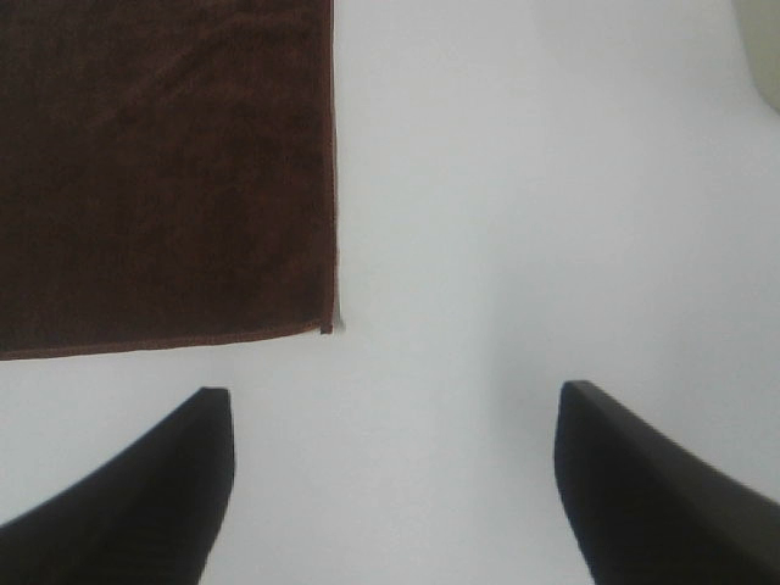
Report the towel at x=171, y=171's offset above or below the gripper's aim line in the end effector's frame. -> 0.2 in up
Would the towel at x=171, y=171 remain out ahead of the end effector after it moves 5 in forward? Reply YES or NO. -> YES
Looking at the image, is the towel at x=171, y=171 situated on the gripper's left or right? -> left
